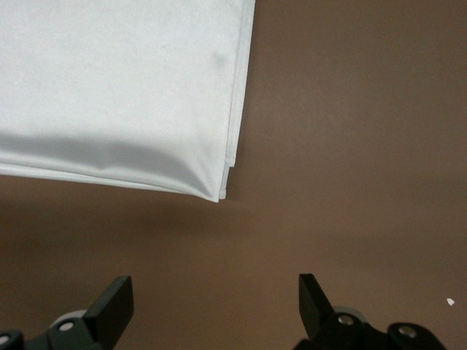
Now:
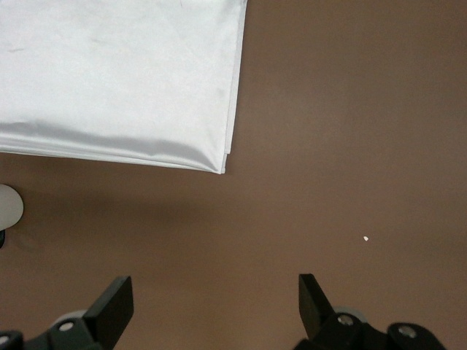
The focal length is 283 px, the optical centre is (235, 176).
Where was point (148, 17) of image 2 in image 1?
out of view
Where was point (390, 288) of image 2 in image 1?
out of view
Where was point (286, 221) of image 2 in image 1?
[323, 274]
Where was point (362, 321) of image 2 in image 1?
on the gripper
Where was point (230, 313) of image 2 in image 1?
out of view
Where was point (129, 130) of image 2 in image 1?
[64, 126]
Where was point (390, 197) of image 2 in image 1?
out of view
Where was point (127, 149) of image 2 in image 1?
[60, 158]
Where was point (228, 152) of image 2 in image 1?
[232, 164]
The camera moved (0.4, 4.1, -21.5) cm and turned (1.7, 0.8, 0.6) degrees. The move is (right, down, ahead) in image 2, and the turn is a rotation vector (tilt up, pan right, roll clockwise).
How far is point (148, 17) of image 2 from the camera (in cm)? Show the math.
Match in image 1: out of view, so can't triangulate
Estimated depth: about 49.9 cm
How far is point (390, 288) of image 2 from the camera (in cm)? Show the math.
Match in image 1: out of view, so can't triangulate
Estimated depth: about 58.1 cm
